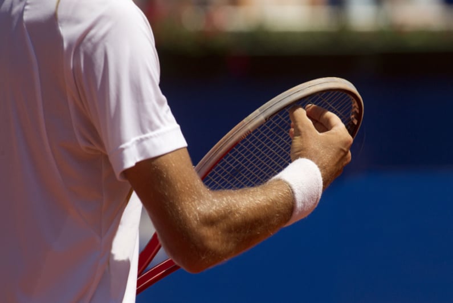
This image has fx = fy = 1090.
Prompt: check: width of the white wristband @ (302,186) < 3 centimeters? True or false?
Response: false

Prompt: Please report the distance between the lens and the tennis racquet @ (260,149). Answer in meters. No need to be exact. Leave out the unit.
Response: 1.72

